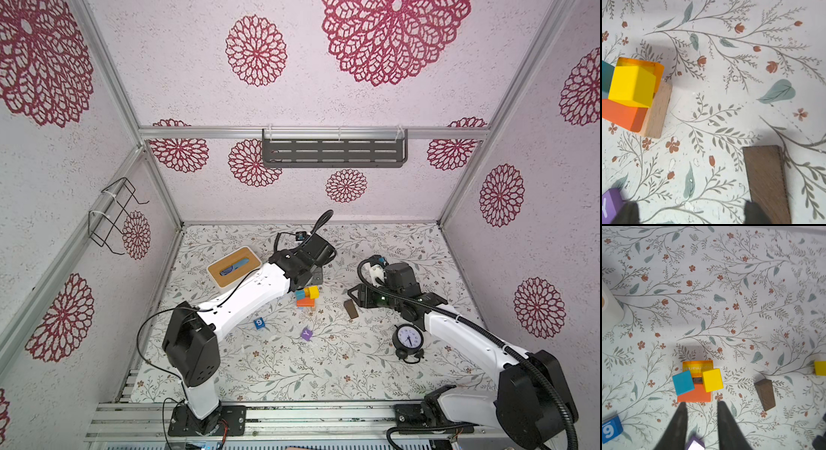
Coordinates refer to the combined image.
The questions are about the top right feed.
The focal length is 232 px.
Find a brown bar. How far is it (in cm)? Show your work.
Location: (767, 186)
Edge pixels: (749, 189), (786, 185)
Size in pixels = sqrt((786 - 749)**2 + (189 - 185)**2) = 37 px
Actual size ~ 3.0 cm
Depth = focal length * actual size / size in pixels = 232 * 3.0 / 37 = 18.8 cm
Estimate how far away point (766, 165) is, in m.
0.19
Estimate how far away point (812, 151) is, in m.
0.20
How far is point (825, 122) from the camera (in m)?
0.20
